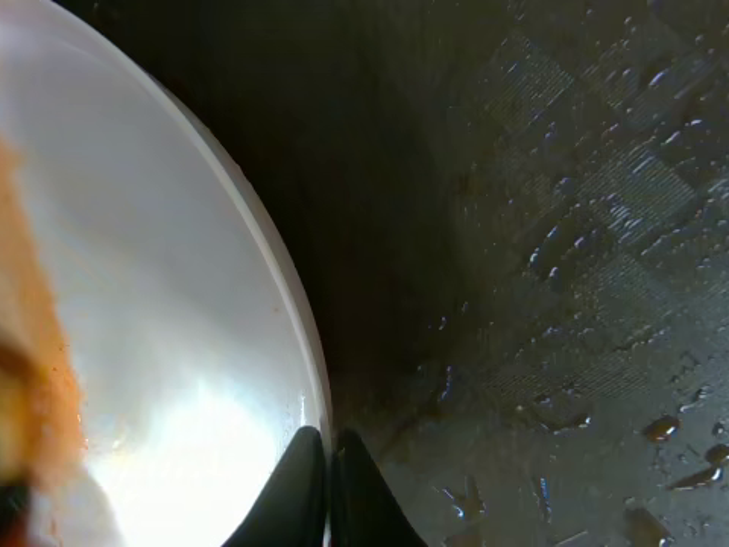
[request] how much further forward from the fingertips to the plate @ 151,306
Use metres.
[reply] Approximately 0.026 metres.
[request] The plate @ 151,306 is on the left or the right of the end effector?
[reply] Left.
